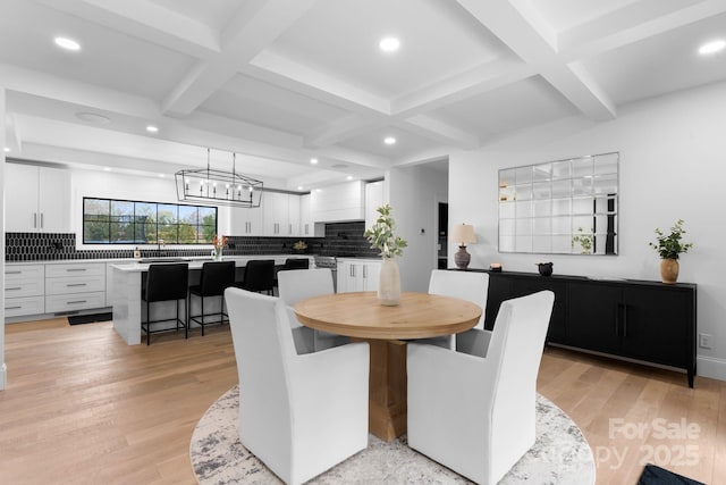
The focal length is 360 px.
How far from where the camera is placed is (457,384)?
5.57 ft

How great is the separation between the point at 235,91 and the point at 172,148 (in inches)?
94.6

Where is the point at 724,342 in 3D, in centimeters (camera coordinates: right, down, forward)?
(305, 84, 307)

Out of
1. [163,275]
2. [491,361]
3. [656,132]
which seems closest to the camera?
[491,361]

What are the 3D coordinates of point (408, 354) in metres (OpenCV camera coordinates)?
(0.24, 0.59, 1.90)

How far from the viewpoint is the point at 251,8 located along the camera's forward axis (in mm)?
2051

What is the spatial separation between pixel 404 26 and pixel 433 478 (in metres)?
2.58

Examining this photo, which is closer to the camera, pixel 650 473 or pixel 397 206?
pixel 650 473

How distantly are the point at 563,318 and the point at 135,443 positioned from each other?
3654 millimetres

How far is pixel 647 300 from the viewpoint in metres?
3.12

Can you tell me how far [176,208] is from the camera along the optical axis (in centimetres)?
693

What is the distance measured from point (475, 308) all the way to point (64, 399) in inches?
117

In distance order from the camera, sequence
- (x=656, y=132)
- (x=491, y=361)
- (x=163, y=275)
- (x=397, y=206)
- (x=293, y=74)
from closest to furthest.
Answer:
(x=491, y=361)
(x=293, y=74)
(x=656, y=132)
(x=163, y=275)
(x=397, y=206)

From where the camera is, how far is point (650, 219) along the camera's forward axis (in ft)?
11.2

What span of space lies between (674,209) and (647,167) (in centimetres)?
46

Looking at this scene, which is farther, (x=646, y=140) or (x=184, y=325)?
(x=184, y=325)

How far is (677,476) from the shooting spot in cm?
177

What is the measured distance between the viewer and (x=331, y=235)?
7.98 meters

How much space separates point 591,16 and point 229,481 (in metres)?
3.30

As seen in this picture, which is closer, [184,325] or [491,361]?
[491,361]

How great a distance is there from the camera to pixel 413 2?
6.84 feet

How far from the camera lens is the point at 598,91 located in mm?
3131

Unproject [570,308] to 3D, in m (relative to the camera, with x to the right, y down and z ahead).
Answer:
(2.04, 0.65, 3.57)
